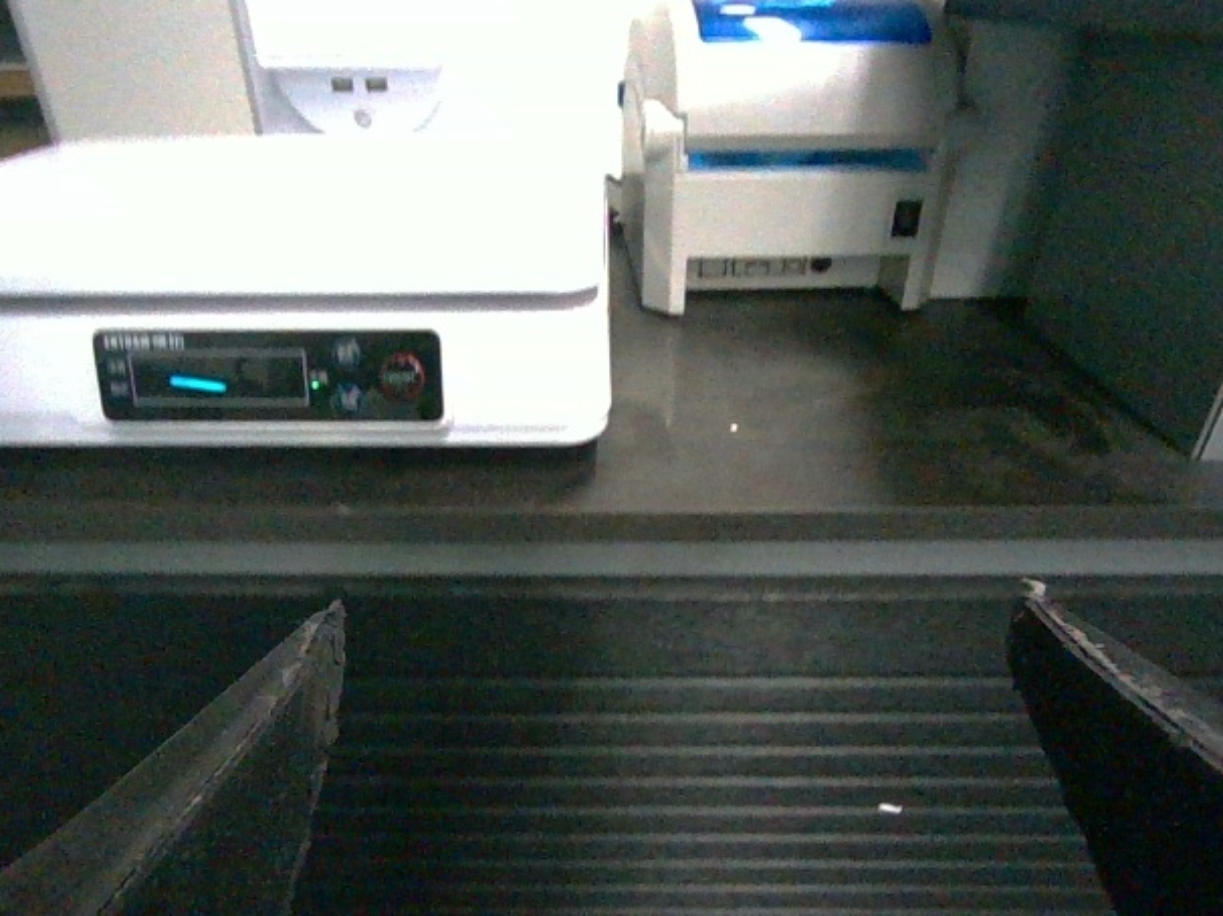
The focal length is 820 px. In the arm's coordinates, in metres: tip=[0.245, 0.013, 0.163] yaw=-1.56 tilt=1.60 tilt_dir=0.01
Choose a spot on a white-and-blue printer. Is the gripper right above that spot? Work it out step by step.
White-and-blue printer: at (800, 132)
Spot straight below the gripper: below the picture
Gap right in the picture ≈ 0.098 m
Gap up in the picture ≈ 0.389 m
Picture right, in the arm's axes = (cos(yaw), sin(yaw)) = (cos(-1.56), sin(-1.56)) = (0.011, -1.000)
Picture up, in the arm's axes = (-sin(yaw), cos(yaw)) = (1.000, 0.011)
Move = gap right · picture right + gap up · picture up = 0.098 · (0.011, -1.000) + 0.389 · (1.000, 0.011) = (0.390, -0.094) m
Target = tip + move = (0.245, 0.013) + (0.390, -0.094) = (0.635, -0.081) m
Length of the move = √(0.390² + (-0.094)²) = 0.401 m
Lined up (within 0.02 m)? 0.401 ≥ 0.02, so no
